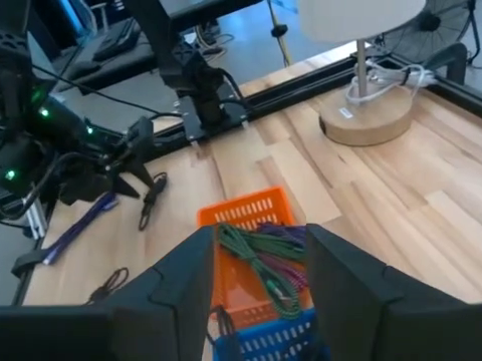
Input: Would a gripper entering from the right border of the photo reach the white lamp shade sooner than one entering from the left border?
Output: yes
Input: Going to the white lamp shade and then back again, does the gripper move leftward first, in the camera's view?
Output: no
